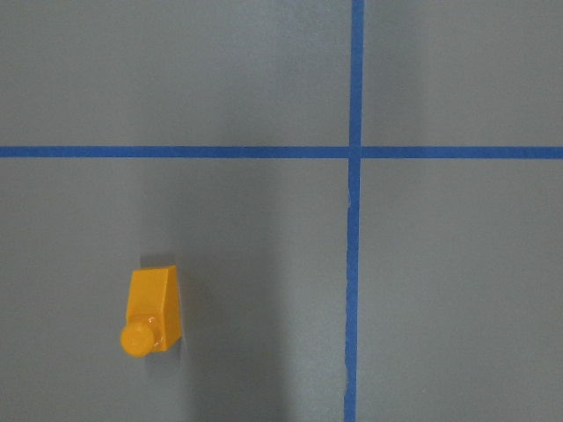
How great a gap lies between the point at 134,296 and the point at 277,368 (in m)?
0.136

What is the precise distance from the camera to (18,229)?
36.6 cm

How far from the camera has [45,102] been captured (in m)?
0.361

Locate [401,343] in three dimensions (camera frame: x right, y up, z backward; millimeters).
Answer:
(101, -113, -345)

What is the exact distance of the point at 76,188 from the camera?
0.362 m

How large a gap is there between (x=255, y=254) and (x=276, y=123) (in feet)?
0.374

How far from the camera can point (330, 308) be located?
0.348 metres

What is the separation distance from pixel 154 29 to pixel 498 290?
1.204 ft

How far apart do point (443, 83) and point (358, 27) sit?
84mm

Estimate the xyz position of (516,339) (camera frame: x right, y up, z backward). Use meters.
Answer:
(0.195, -0.109, -0.338)

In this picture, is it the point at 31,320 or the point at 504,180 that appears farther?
the point at 31,320

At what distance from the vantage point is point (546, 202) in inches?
13.12

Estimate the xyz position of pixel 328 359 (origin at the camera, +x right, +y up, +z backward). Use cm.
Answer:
(3.9, -12.9, -34.9)

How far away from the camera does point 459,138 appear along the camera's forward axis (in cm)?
33.7

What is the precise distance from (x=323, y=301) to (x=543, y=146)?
0.726 feet

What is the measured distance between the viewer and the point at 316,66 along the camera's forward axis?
34.3cm

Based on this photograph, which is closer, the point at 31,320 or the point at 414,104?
the point at 414,104

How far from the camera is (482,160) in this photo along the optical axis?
336 millimetres

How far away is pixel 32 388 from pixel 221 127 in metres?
0.293

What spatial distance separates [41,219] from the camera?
365 mm

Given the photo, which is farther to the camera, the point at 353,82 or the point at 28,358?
the point at 28,358
